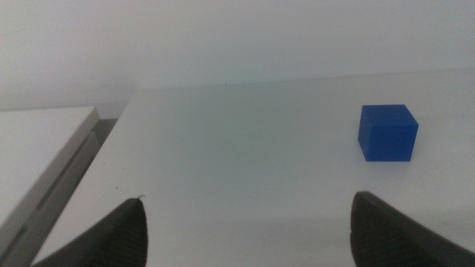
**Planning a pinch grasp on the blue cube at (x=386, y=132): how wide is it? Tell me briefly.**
I'd say 67 mm.

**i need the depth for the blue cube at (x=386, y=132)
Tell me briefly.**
Estimated at 386 mm.

